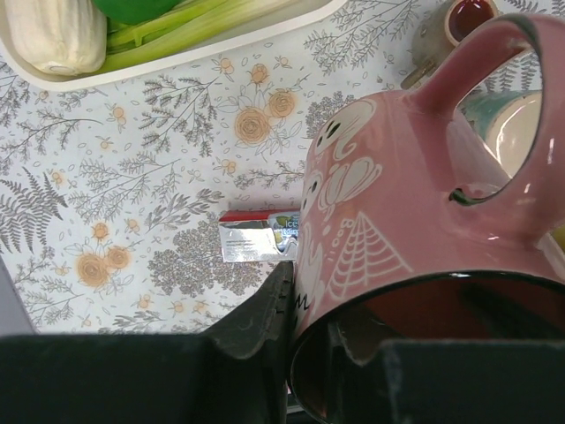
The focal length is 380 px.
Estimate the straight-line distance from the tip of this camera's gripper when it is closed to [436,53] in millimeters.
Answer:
264

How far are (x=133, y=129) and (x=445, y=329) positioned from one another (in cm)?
42.1

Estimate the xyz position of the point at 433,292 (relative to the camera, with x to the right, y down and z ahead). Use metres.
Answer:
(0.051, 0.027, 0.124)

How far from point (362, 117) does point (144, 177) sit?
0.377 meters

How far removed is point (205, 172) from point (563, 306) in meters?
0.393

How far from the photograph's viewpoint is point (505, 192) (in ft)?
0.254

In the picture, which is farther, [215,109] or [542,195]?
[215,109]

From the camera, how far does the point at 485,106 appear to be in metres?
0.283

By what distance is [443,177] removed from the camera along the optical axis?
0.334 ft

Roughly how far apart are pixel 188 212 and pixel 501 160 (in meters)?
0.337

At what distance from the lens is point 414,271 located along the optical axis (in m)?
0.082

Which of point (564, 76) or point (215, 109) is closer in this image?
point (564, 76)

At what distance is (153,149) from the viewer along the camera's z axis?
452 mm

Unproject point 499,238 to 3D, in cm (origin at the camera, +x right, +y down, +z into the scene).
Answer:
(4.9, 0.6, 8.2)

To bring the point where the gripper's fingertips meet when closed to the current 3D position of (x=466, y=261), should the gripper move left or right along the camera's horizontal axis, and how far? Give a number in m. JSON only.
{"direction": "right", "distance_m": 0.031}

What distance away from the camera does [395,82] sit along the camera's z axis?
0.387 metres

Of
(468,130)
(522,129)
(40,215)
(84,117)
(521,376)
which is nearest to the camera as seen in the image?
(521,376)

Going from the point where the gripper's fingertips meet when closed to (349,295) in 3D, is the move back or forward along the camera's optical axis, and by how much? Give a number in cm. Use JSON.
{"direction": "back", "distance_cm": 6.2}

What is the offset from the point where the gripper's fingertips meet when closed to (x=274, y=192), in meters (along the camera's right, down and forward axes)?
(-0.018, -0.043, 0.288)

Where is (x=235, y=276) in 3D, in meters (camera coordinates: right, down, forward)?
(-0.056, 0.078, 0.468)

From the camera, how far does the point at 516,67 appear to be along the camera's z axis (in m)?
0.363

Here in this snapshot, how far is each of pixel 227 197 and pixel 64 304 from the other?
276 mm

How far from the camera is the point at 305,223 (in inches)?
5.13

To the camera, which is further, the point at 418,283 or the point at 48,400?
the point at 418,283

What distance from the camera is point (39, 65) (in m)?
0.366

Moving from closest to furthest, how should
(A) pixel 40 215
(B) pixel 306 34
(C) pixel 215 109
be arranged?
(B) pixel 306 34 → (C) pixel 215 109 → (A) pixel 40 215

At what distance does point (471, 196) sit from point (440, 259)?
23 mm
